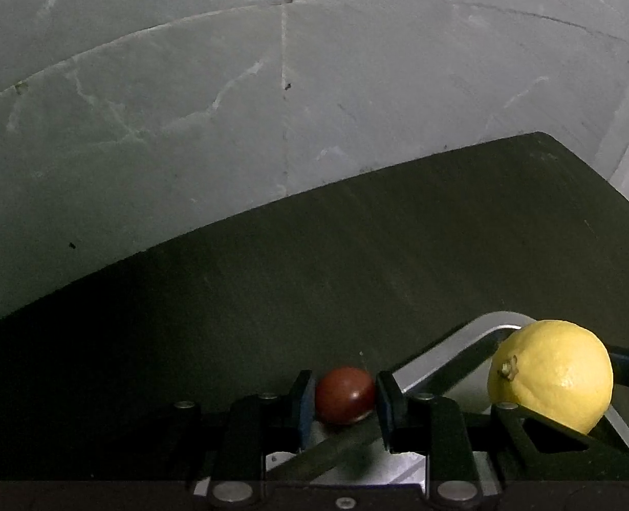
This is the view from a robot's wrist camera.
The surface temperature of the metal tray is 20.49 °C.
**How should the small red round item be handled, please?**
Gently, without squeezing hard.

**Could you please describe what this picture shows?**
A black gripper has a small dark red round object between its fingers above a metal tray with a lemon in it, on a dark surface beside a grey marbled floor.

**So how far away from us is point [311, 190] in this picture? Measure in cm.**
about 27.1 cm

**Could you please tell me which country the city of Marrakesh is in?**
Marrakesh is in Morocco.

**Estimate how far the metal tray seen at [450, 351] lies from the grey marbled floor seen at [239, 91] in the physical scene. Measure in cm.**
about 18.4 cm

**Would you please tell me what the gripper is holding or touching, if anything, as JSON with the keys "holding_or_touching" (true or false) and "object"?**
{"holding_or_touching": true, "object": "small dark red round object, like a cherry tomato"}

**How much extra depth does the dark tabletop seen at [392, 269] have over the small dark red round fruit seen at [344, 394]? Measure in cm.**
about 9.6 cm

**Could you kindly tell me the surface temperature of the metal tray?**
20.49 °C

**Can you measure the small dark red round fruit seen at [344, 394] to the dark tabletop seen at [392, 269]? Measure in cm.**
about 11.1 cm

